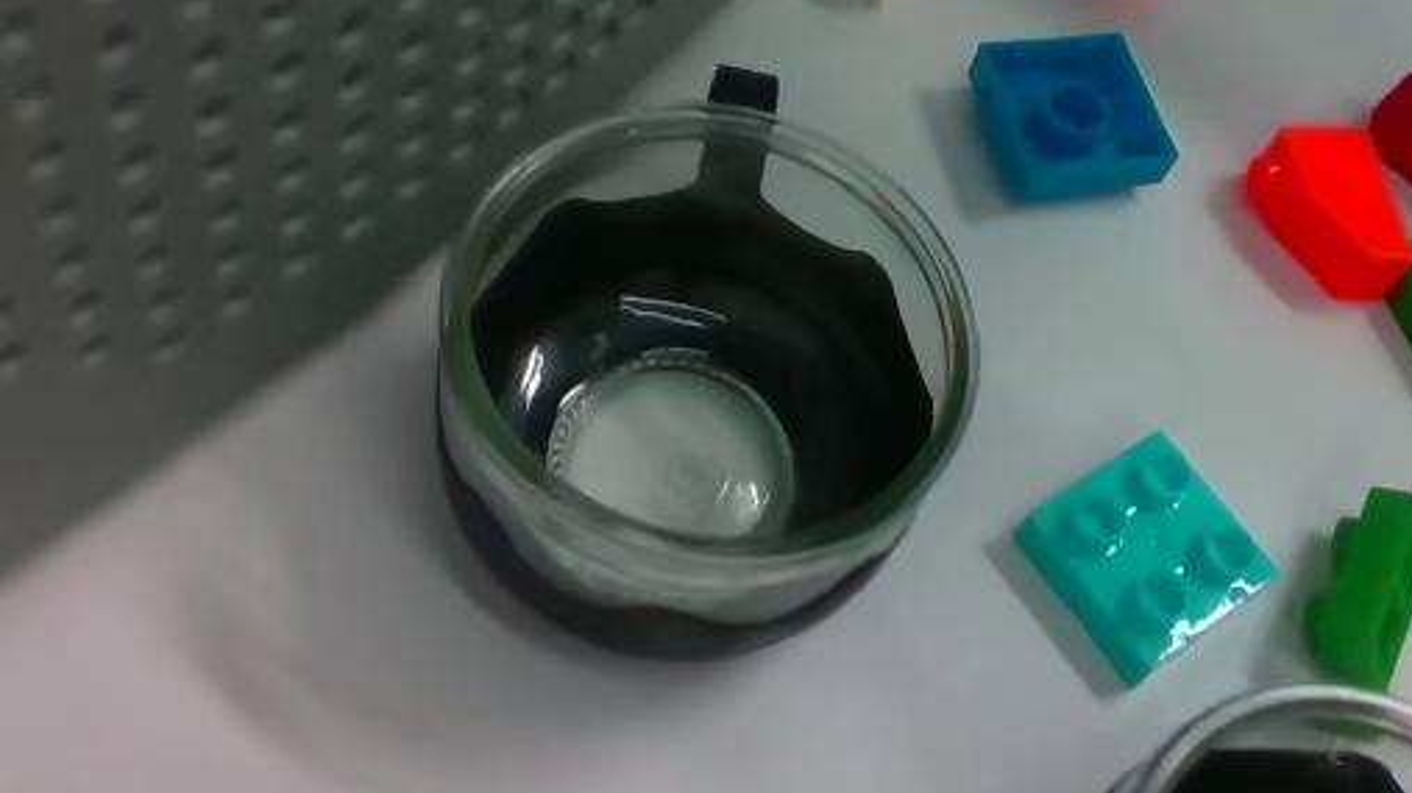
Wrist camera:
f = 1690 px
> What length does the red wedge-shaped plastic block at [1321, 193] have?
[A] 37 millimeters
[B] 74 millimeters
[A]
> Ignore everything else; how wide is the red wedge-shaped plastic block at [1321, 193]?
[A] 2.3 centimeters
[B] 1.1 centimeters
[A]
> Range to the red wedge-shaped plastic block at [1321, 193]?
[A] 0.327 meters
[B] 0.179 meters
[A]
